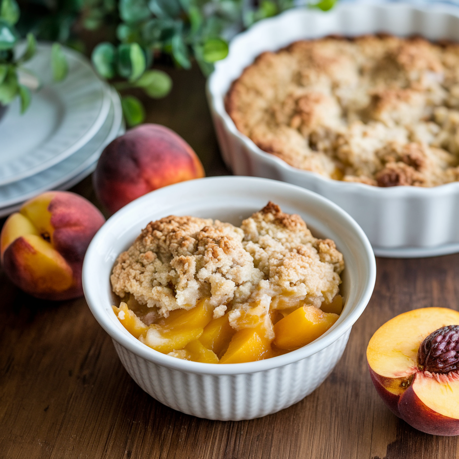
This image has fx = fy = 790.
(1) what depth is the fluted white ramekin at pixel (229, 378) at
(in cm) Tell me briefly.
Solution: Its depth is about 31.0cm.
(2) Say which is nearer to the lens: the peach slice at pixel (302, 327) or point (84, 84). Tell me briefly.
Solution: The peach slice at pixel (302, 327) is the nearer one.
(3) Compare the whole peach at pixel (143, 165) with the golden brown crust at pixel (227, 264): which one is closer to the camera? Tell me briefly.
Solution: The golden brown crust is closest.
(4) What's the camera's distance to point (432, 32) (cm)? Tell me briefly.
Solution: That's 52.5cm.
(5) Point (271, 296) — depth (cm)? Tell me briefly.
Solution: Depth: 33.1cm.
